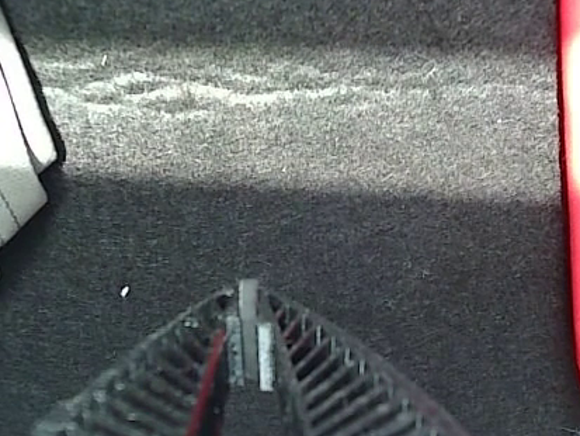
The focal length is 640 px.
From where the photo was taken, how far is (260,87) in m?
0.189

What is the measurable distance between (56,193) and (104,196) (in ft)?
0.047

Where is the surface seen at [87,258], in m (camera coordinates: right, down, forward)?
(-0.065, 0.013, 0.208)

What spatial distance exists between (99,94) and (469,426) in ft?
0.569

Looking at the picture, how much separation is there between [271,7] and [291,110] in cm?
3.0

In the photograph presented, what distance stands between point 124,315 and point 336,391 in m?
0.131

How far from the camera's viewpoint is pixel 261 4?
0.180 m

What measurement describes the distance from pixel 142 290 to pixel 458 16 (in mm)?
130

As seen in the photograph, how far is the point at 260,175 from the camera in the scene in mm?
198

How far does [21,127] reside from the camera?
18.5cm

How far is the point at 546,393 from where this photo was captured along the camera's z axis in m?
0.231

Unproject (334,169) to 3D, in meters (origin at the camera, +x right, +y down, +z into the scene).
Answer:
(0.014, -0.015, 0.198)

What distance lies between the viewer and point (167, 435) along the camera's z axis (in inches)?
3.54

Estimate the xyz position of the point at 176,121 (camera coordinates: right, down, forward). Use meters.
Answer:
(-0.034, -0.029, 0.192)

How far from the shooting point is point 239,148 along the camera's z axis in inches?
7.67

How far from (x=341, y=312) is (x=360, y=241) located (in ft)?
0.089

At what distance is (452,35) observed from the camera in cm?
18.4

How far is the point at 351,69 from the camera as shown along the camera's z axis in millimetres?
187
